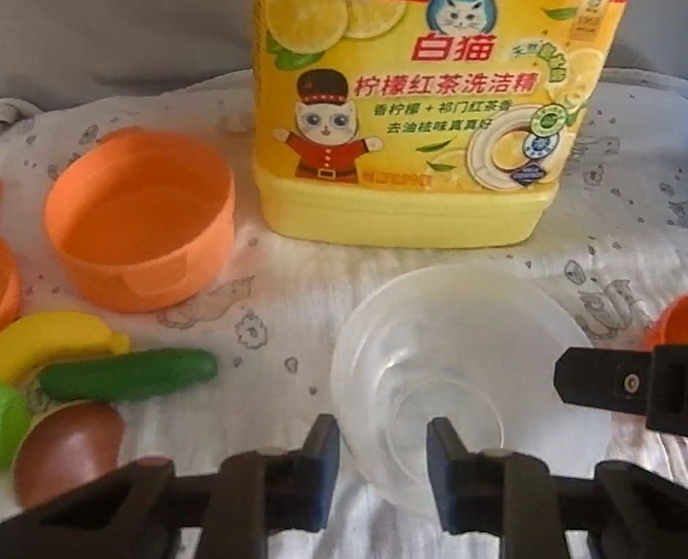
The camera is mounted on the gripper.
1. How much farther into the scene does the larger orange bowl at (141, 218) lie than the big yellow dish soap jug at (449, 68)? Reply in plain English.
How much farther the larger orange bowl at (141, 218) is than the big yellow dish soap jug at (449, 68) from the camera: 0.067 m.
2. I'd like to know how much farther the point at (89, 37) is than the point at (506, 163) from where the camera is. Reply in plain English.
Along the optical axis, the point at (89, 37) is offset behind the point at (506, 163) by 0.094 m.
3. Taking depth into account, what's the distance between the larger orange bowl at (141, 218) and the big yellow dish soap jug at (449, 68)? Reply in plain English.
The larger orange bowl at (141, 218) and the big yellow dish soap jug at (449, 68) are 0.164 m apart.
4. Work out how far the point at (471, 251) is from the camera's viewpoint. Reply in plain English.
The depth at the point at (471, 251) is 0.269 m.
5. Which is at less depth: the point at (353, 67) or the point at (110, 246)? Reply in plain English.
In this photo, of the point at (353, 67) and the point at (110, 246), the one closer to the camera is the point at (353, 67).
6. what is distance between the point at (506, 163) and the point at (110, 246)
Reply in plain English.
The direct distance between the point at (506, 163) and the point at (110, 246) works out to 0.190 m.
7. Say the depth of the point at (39, 471). Reply in plain English.
The distance from the camera to the point at (39, 471) is 0.171 m.
